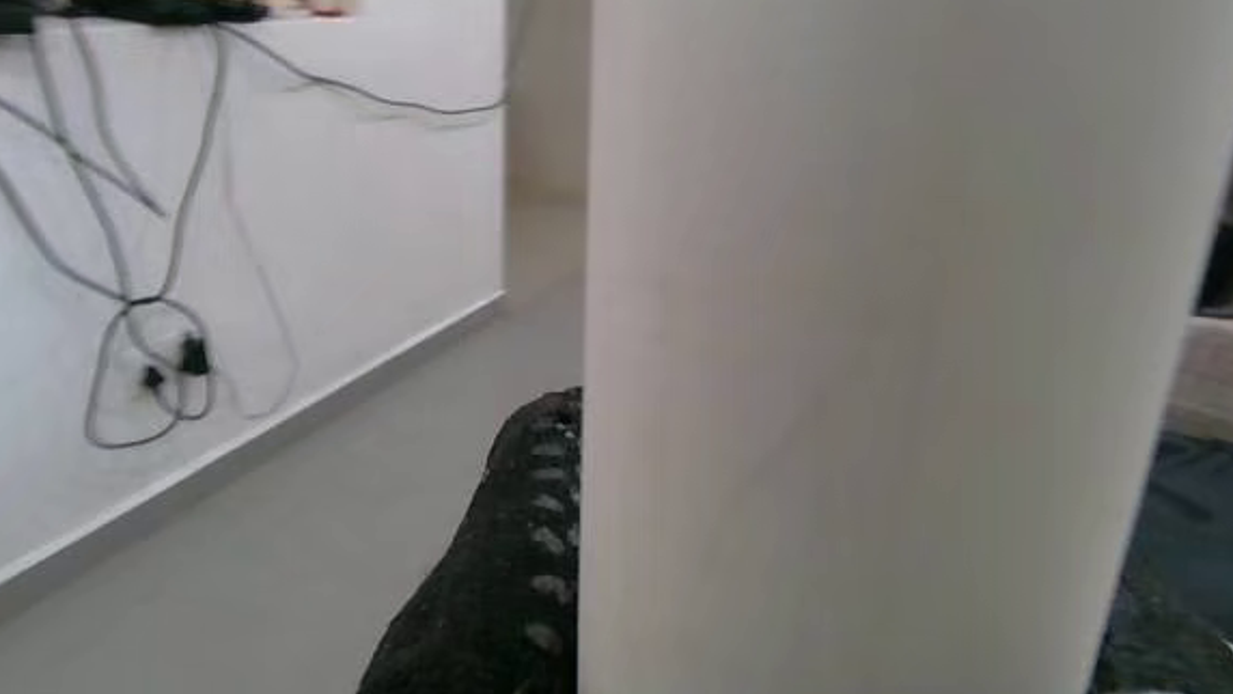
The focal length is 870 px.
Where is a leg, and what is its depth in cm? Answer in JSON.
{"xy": [906, 369], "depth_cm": 5.7}
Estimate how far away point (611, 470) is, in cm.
6.2
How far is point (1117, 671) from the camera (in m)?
0.065
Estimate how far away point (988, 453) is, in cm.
5.8
